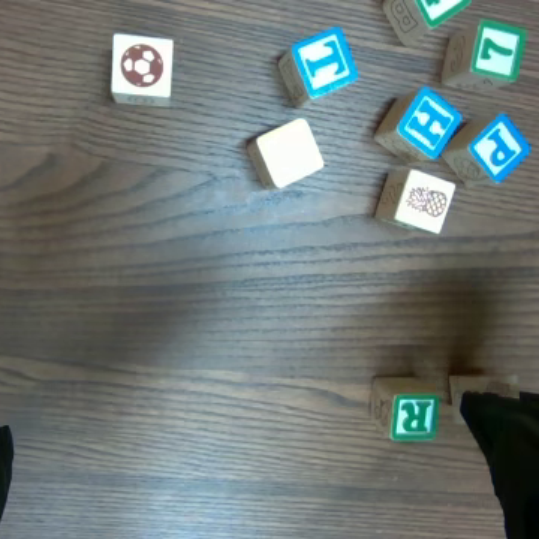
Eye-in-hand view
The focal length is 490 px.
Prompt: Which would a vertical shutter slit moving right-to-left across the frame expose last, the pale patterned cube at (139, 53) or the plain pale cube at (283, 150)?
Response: the pale patterned cube

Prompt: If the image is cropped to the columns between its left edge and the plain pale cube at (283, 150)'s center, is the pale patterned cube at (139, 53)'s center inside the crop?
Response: yes

